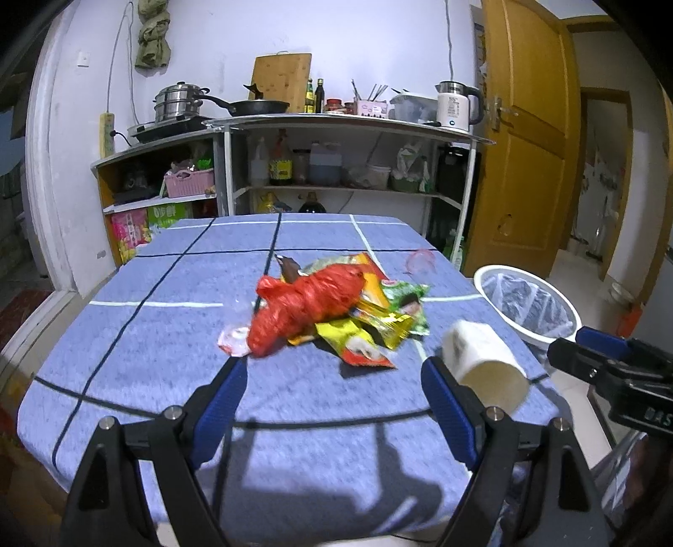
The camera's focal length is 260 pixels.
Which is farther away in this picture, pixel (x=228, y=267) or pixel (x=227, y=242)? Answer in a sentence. I'd go with pixel (x=227, y=242).
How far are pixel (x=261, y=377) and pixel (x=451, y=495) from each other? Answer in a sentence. I get 17.3 centimetres.
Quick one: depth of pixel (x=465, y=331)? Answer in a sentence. The camera is 18.7 centimetres from pixel (x=465, y=331).
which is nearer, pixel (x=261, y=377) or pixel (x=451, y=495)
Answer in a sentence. Pixel (x=451, y=495) sits closer.
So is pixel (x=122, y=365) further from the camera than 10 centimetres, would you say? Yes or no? Yes.
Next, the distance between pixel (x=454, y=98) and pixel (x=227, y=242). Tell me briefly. About 99.6 centimetres.
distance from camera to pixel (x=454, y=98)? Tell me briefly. About 73.3 centimetres from the camera.
